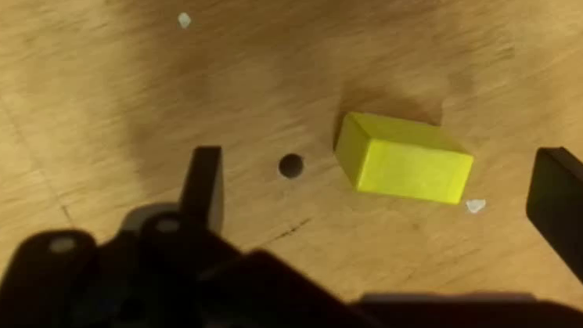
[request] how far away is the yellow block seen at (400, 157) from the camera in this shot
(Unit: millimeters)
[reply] ~180 mm
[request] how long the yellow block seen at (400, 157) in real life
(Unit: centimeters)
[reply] ~4 cm
